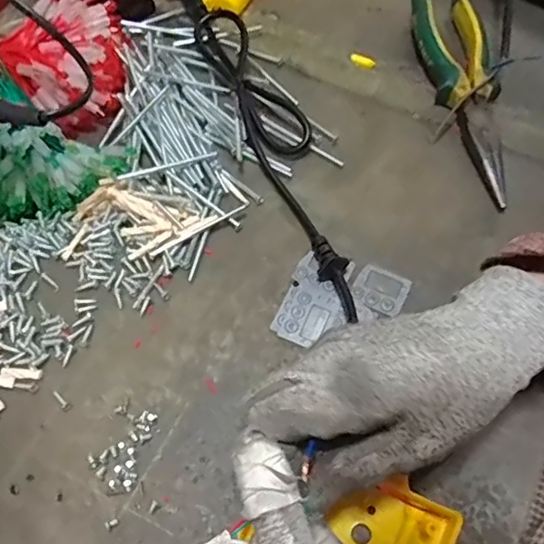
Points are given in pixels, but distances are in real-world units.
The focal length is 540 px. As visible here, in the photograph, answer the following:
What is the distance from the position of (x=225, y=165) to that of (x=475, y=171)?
0.584 feet

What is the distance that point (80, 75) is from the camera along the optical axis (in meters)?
0.395

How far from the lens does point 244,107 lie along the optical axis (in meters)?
0.408

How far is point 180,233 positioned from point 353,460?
0.638 ft

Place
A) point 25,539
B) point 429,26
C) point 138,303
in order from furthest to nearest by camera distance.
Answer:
1. point 429,26
2. point 138,303
3. point 25,539

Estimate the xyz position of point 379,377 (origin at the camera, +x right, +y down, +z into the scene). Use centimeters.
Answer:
(4.5, 4.5, 22.1)

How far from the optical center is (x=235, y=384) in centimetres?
32.0

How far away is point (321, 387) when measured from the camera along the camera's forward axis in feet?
0.739

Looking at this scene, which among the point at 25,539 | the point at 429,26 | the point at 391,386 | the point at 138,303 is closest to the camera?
the point at 391,386

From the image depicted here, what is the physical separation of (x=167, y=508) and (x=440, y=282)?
217 mm

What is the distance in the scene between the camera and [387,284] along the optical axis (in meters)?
0.353

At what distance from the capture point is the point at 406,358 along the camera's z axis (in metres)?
0.229

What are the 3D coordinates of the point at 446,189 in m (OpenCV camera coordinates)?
(0.124, -0.056, 0.388)

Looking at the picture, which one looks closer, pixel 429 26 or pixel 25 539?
pixel 25 539

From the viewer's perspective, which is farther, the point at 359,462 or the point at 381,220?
the point at 381,220

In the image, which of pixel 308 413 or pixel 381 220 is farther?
pixel 381 220

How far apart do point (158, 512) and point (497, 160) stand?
0.316 meters

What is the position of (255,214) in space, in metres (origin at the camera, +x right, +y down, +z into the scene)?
(-0.011, -0.038, 0.379)

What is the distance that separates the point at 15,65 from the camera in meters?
0.400

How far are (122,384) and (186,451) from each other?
57mm

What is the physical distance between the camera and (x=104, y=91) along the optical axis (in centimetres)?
40.6

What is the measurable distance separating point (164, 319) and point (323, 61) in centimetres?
24.8

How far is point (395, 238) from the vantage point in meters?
0.369
